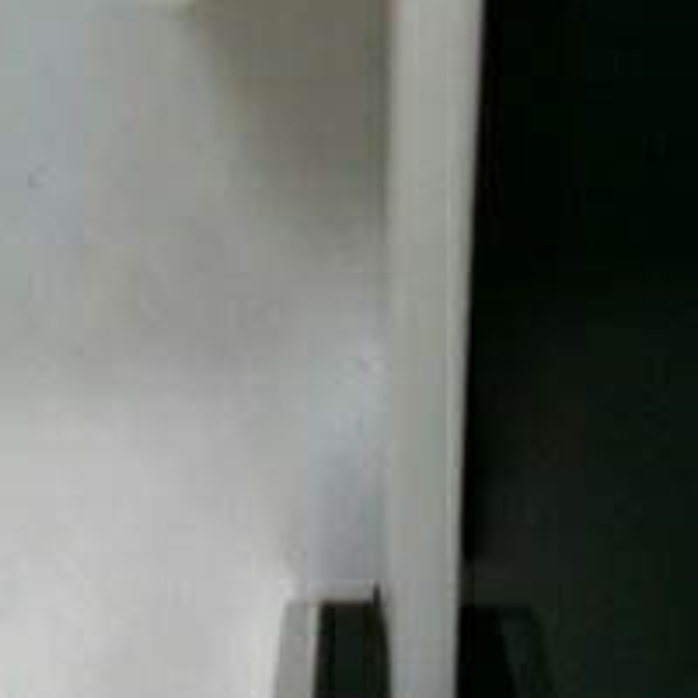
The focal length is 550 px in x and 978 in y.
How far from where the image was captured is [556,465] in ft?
0.331

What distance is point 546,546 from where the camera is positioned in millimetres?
104

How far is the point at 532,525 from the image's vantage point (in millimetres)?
103

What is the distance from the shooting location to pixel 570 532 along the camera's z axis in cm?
10.3

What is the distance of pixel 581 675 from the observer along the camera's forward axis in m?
0.110
